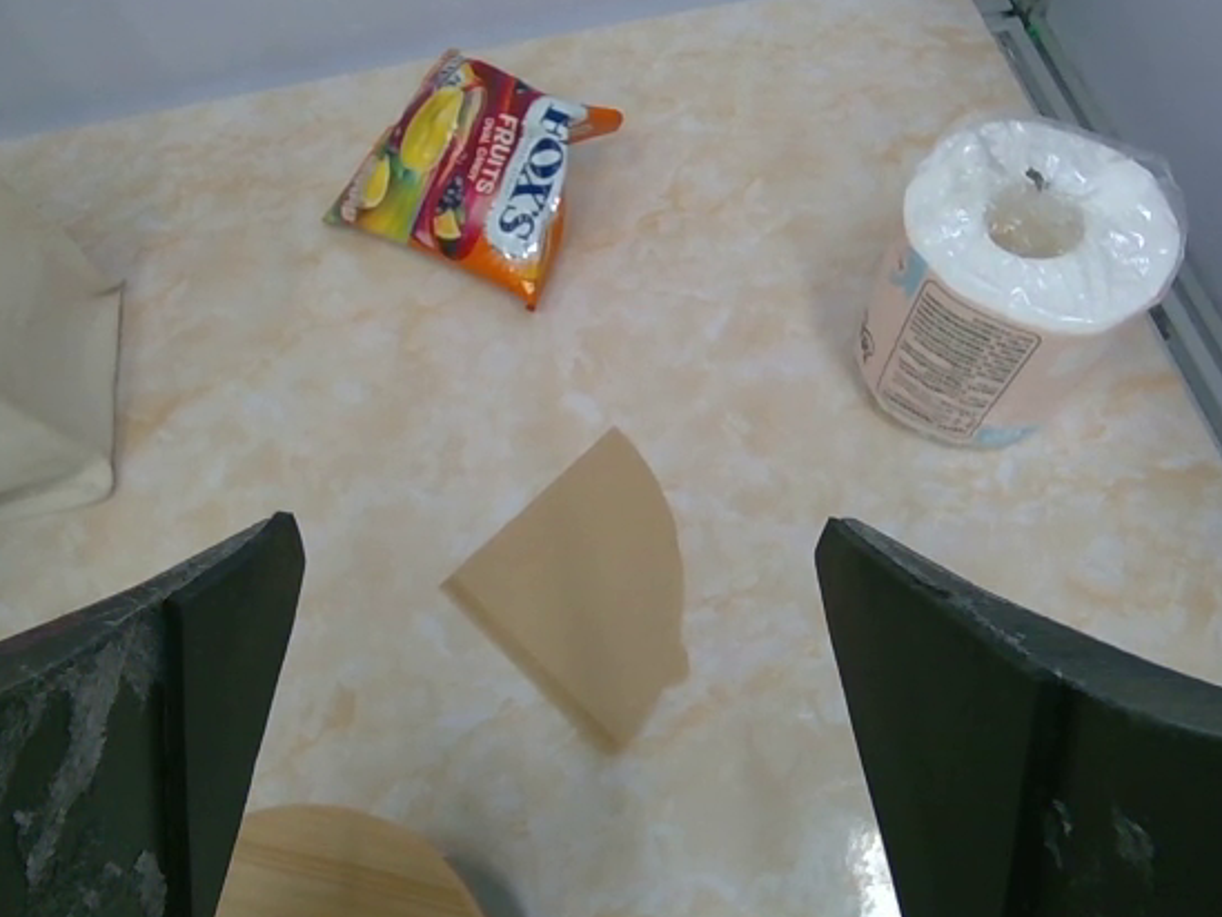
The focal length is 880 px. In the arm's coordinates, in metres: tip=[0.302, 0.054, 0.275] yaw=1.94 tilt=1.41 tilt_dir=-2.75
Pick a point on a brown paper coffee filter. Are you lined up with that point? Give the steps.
Brown paper coffee filter: pixel (573, 588)
Spot straight below the gripper: (645, 776)
Error right in the picture ≈ -0.030 m
Error up in the picture ≈ 0.085 m
Picture right, in the arm's axes = (cos(yaw), sin(yaw)) = (cos(1.94), sin(1.94)) = (-0.361, 0.933)
Picture up, in the arm's axes = (-sin(yaw), cos(yaw)) = (-0.933, -0.361)
Move = error right × picture right + error up × picture up = -0.030 × (-0.361, 0.933) + 0.085 × (-0.933, -0.361) = (-0.068, -0.059) m
Target = tip + move = (0.302, 0.054) + (-0.068, -0.059) = (0.234, -0.005) m
Distance to move = √((-0.068)² + (-0.059)²) = 0.090 m
Lined up (within 0.02 m)? 0.090 ≥ 0.02, so no
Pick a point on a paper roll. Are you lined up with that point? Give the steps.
Paper roll: pixel (1042, 239)
Spot straight below the gripper: (645, 776)
Error right in the picture ≈ 0.175 m
Error up in the picture ≈ 0.184 m
Picture right, in the arm's axes = (cos(yaw), sin(yaw)) = (cos(1.94), sin(1.94)) = (-0.361, 0.933)
Picture up, in the arm's axes = (-sin(yaw), cos(yaw)) = (-0.933, -0.361)
Move = error right × picture right + error up × picture up = 0.175 × (-0.361, 0.933) + 0.184 × (-0.933, -0.361) = (-0.235, 0.097) m
Target = tip + move = (0.302, 0.054) + (-0.235, 0.097) = (0.067, 0.151) m
Distance to move = √((-0.235)² + 0.097²) = 0.254 m
Lined up (within 0.02 m)? 0.254 ≥ 0.02, so no
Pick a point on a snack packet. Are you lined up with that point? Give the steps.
Snack packet: pixel (459, 179)
Spot straight below the gripper: (645, 776)
Error right in the picture ≈ -0.088 m
Error up in the picture ≈ 0.303 m
Picture right, in the arm's axes = (cos(yaw), sin(yaw)) = (cos(1.94), sin(1.94)) = (-0.361, 0.933)
Picture up, in the arm's axes = (-sin(yaw), cos(yaw)) = (-0.933, -0.361)
Move = error right × picture right + error up × picture up = -0.088 × (-0.361, 0.933) + 0.303 × (-0.933, -0.361) = (-0.251, -0.191) m
Target = tip + move = (0.302, 0.054) + (-0.251, -0.191) = (0.051, -0.137) m
Distance to move = √((-0.251)² + (-0.191)²) = 0.315 m
Lined up (within 0.02 m)? 0.315 ≥ 0.02, so no
